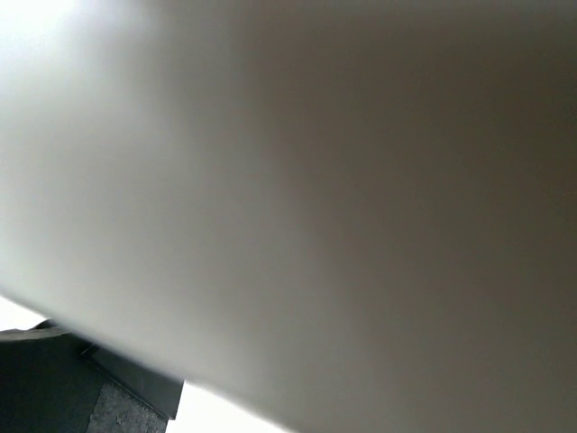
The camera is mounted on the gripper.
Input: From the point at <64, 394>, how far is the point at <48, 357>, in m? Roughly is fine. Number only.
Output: 0.01
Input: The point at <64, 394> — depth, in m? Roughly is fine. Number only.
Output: 0.06
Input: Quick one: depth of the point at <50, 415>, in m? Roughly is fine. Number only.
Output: 0.06
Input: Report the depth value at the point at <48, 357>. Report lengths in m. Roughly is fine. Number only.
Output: 0.06
